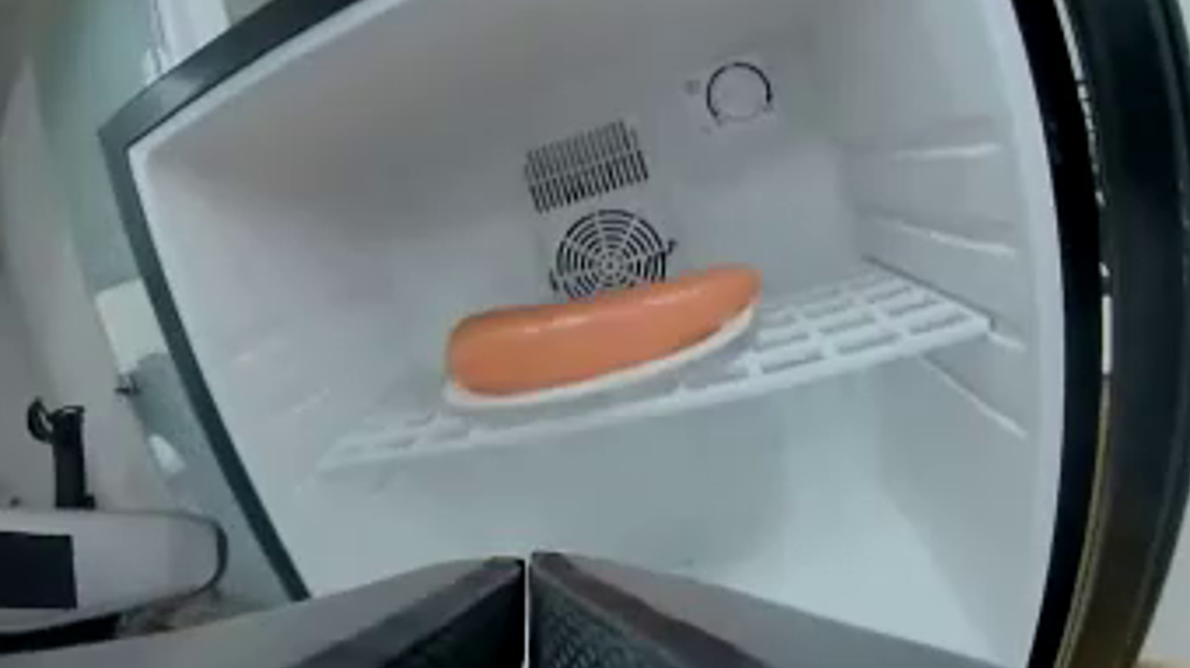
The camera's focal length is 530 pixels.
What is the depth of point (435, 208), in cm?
41.4
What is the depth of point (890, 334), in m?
0.21
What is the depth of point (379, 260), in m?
0.41
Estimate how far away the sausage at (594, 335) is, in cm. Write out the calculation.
Real size ~ 16.1 cm
Opposite edges: (448, 364), (750, 305)
Apparent size = sqrt((750 - 448)**2 + (364 - 305)**2) = 308 px
Distance = focal length * real size / apparent size = 530 * 16.1 / 308 = 27.7 cm
